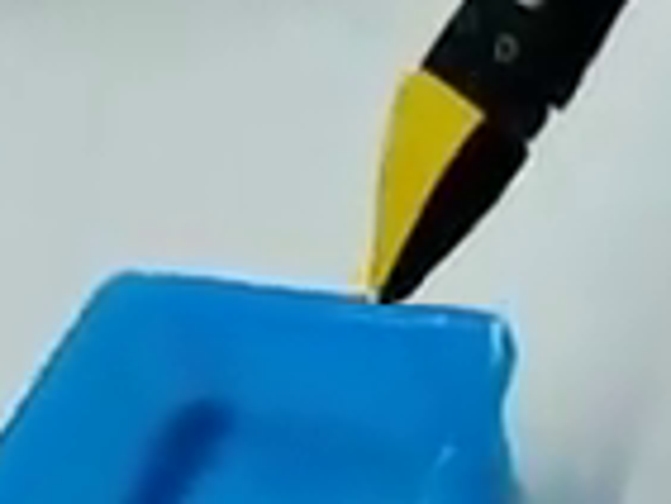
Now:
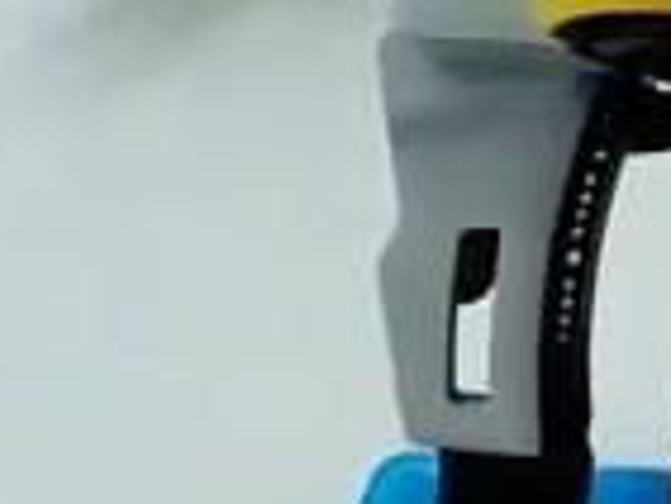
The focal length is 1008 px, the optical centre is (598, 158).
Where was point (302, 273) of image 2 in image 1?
[123, 160]
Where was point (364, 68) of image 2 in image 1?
out of view
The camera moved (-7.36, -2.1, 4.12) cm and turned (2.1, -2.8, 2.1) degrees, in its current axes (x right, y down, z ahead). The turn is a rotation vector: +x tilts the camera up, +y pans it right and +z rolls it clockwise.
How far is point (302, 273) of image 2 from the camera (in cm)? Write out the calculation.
Same point in image 1: (123, 160)
Lens distortion: too large to triangulate
Depth by eye ~ 37.3 cm
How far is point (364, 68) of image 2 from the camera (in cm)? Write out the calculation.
Same point in image 1: out of view, so can't triangulate
Depth by eye ~ 50.8 cm
